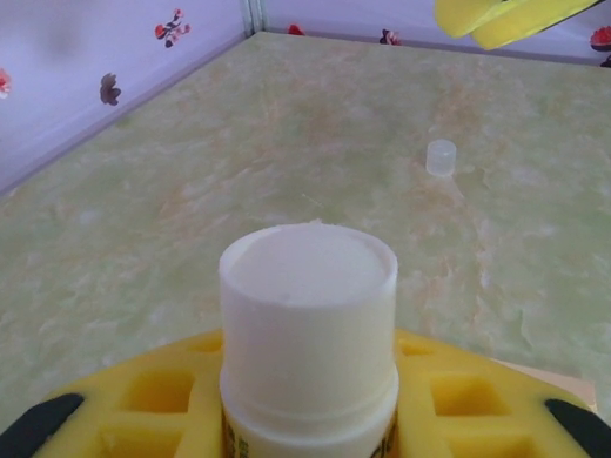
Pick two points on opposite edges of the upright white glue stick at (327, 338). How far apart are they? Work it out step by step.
Actual span: about 2.3 cm
Edges: (223, 340), (393, 338)
Span in pixels = sqrt((393 - 223)^2 + (340 - 338)^2) = 170 px
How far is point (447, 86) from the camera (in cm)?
56.6
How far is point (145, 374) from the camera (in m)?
0.072
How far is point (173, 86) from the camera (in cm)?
66.1
